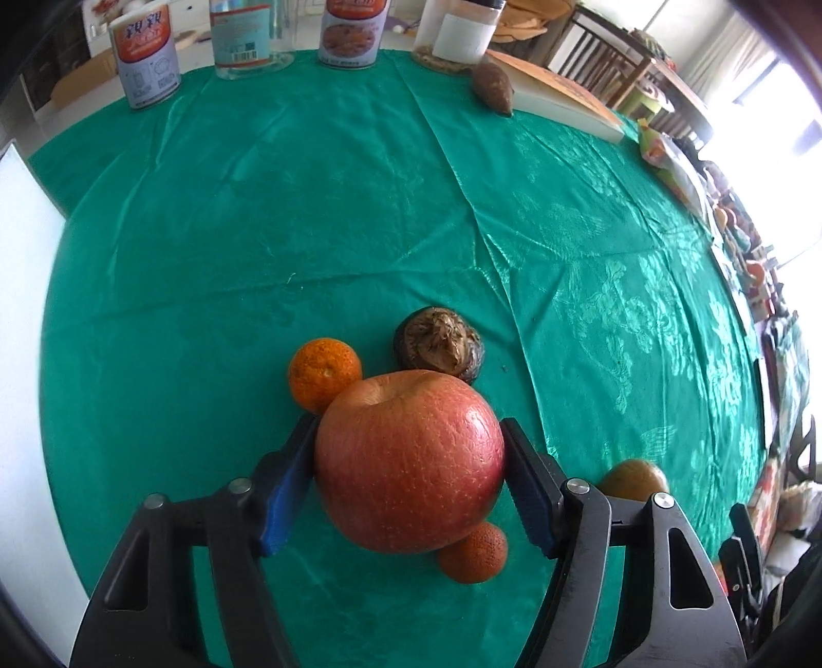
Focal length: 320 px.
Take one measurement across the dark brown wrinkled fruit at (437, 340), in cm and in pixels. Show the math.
True size ≈ 4.2 cm
Edge pixels: (395, 332), (484, 351)
Size in pixels = sqrt((484 - 395)^2 + (351 - 332)^2) = 91 px
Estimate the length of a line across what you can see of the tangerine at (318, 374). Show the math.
True size ≈ 3.2 cm
Edge pixels: (292, 397), (350, 347)
Size in pixels = sqrt((350 - 292)^2 + (397 - 347)^2) = 77 px
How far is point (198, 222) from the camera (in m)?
0.148
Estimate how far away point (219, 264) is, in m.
0.145
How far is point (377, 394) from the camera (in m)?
0.096
